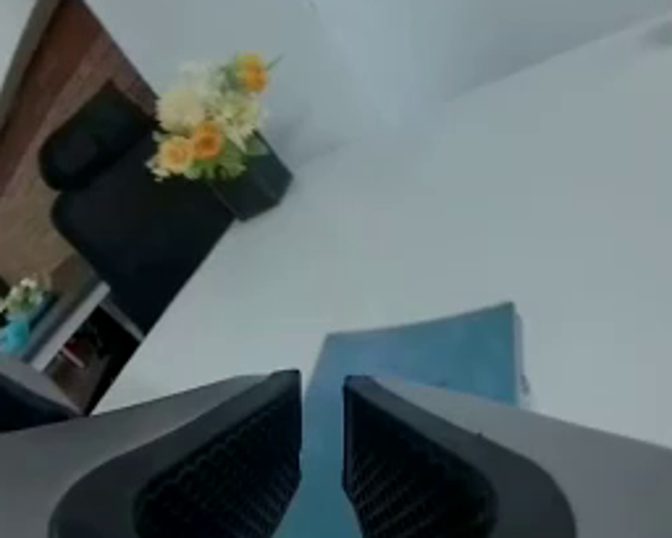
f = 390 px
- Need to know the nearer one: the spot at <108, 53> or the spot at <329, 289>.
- the spot at <329, 289>
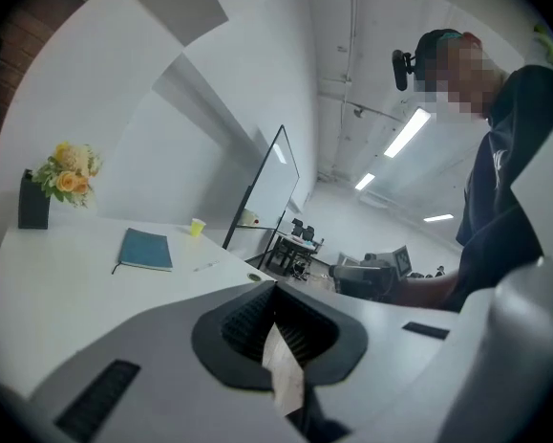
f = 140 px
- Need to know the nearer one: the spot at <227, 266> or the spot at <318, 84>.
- the spot at <227, 266>
